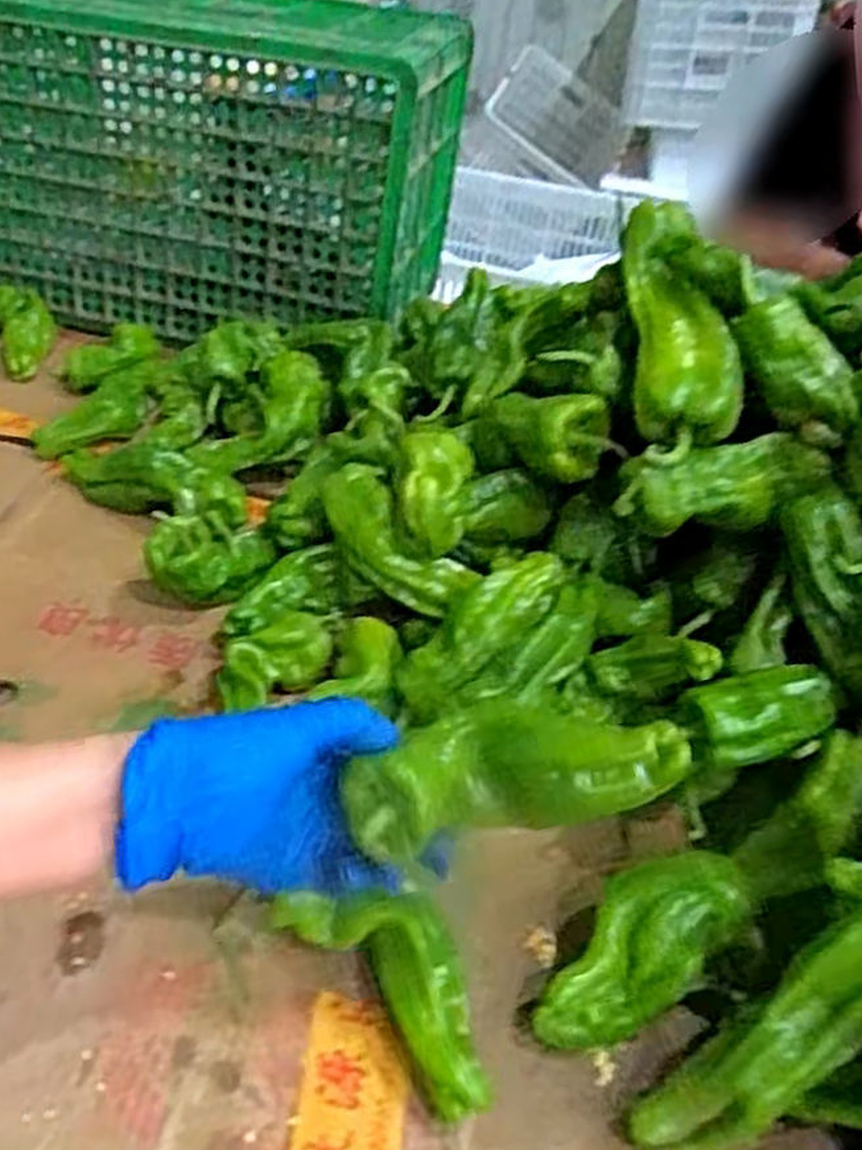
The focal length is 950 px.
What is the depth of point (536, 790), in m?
0.39
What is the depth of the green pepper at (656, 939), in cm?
48.8
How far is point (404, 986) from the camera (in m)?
0.44
